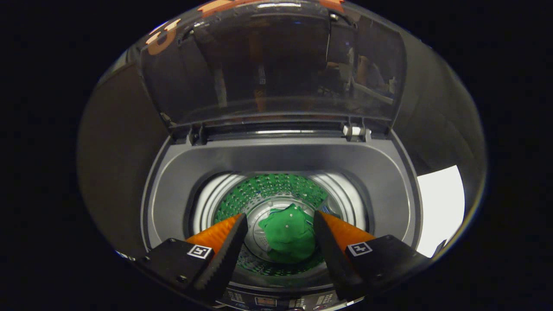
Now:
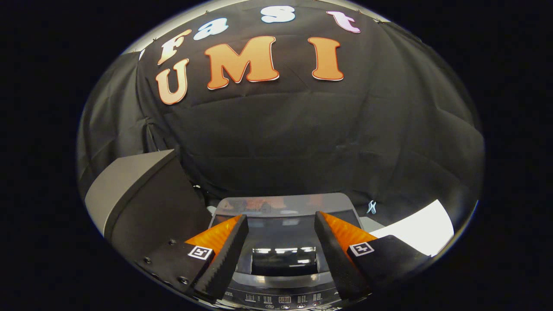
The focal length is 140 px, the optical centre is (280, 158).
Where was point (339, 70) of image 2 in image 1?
out of view
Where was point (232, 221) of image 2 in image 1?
on the gripper
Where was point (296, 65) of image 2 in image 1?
out of view
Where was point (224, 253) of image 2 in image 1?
on the gripper
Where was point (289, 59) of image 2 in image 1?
out of view
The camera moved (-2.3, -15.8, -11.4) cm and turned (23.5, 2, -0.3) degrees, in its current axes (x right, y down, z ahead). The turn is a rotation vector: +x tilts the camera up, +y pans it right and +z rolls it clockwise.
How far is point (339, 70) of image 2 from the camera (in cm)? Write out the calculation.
Match in image 1: out of view, so can't triangulate
Depth ≈ 51.2 cm
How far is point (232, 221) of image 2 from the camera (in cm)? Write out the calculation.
Match in image 1: it moves with the camera, so can't triangulate
Depth ≈ 12.9 cm
